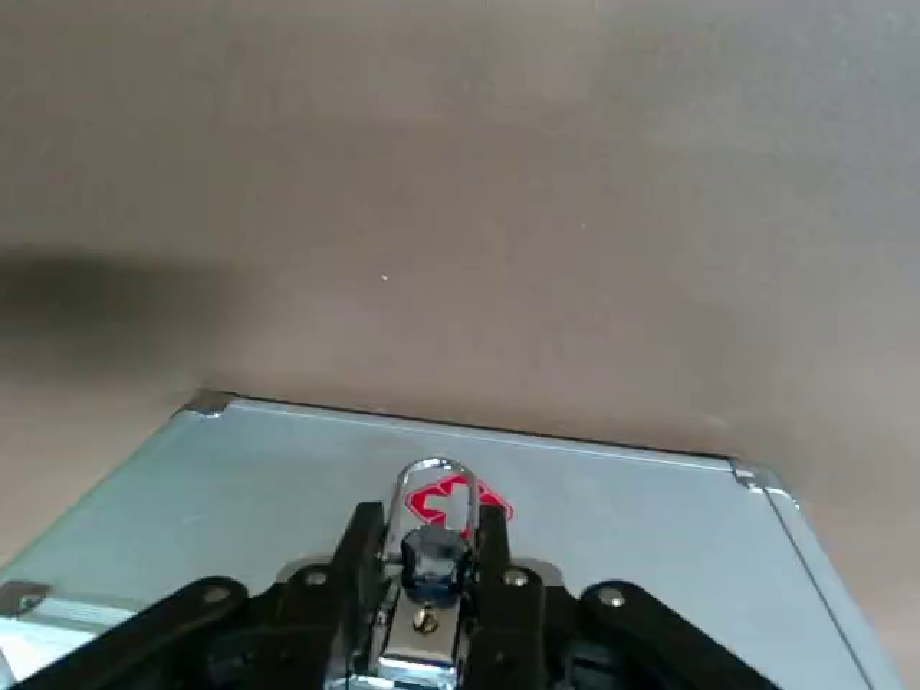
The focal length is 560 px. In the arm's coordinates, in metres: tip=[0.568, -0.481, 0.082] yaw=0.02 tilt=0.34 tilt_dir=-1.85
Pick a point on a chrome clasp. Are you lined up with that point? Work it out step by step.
Chrome clasp: at (433, 503)
Where the gripper would land: (433, 533)
Gap right in the image ~ -0.004 m
Gap up in the image ~ -0.010 m, after correcting for the viewing angle (in raw pixels, the point is above the landing spot)
Image right, in the arm's axes = (cos(yaw), sin(yaw)) = (cos(0.02), sin(0.02)) = (1.000, 0.020)
Image up, in the arm's axes = (-sin(yaw), cos(yaw)) = (-0.020, 1.000)
Move = gap right * image right + gap up * image up = -0.004 * (1.000, 0.020) + (-0.010) * (-0.020, 1.000) = (-0.004, -0.010) m
New position = tip + move = (0.568, -0.481) + (-0.004, -0.010) = (0.564, -0.491) m
Distance to move = sqrt((-0.004)**2 + (-0.010)**2) = 0.011 m
Lined up (within 0.02 m)? 0.011 < 0.02, so yes
